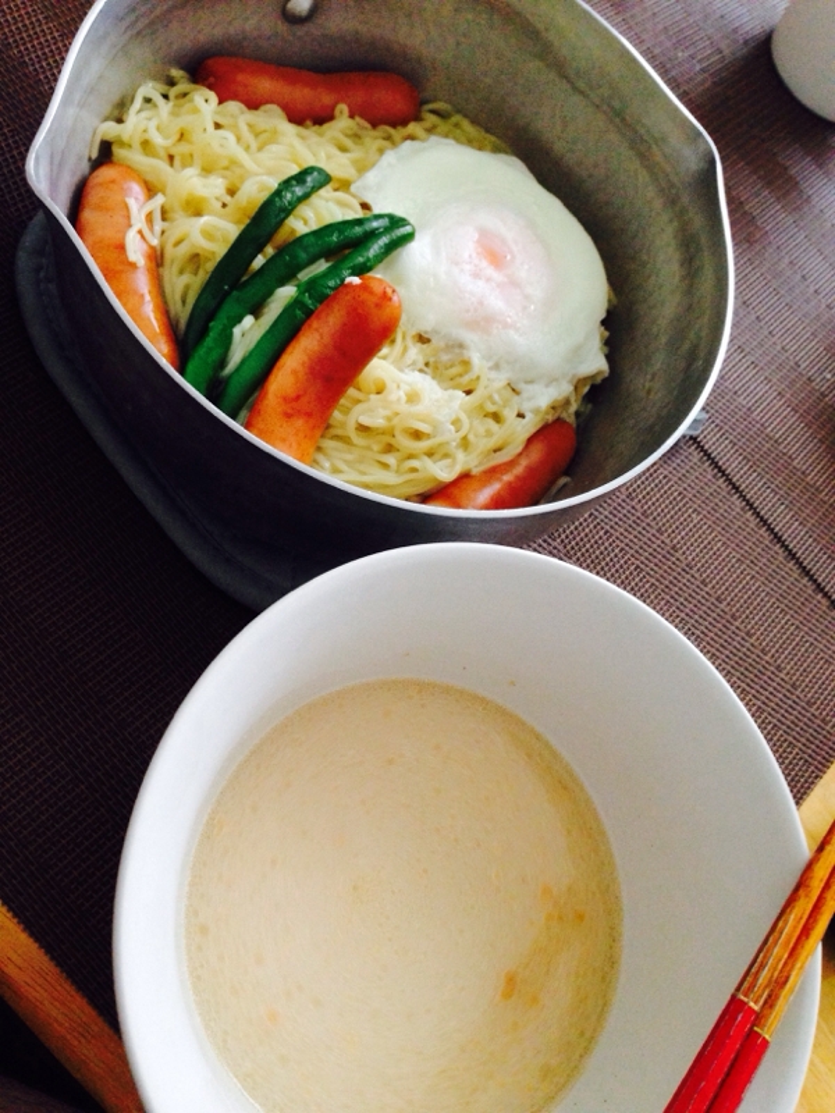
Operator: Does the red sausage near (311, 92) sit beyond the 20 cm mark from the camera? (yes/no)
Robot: yes
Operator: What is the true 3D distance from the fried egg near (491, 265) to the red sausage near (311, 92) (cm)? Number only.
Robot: 8.4
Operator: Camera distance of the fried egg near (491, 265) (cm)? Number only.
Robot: 45.9
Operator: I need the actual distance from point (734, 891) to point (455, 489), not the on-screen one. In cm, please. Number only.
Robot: 15.3
